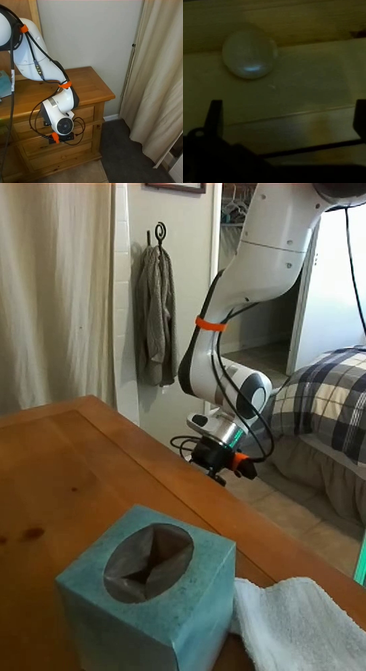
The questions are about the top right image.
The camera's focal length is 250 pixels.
- the round wooden knob at pixel (249, 54) how wide
- From the image, the width of the round wooden knob at pixel (249, 54) is estimated at 4.5 cm.
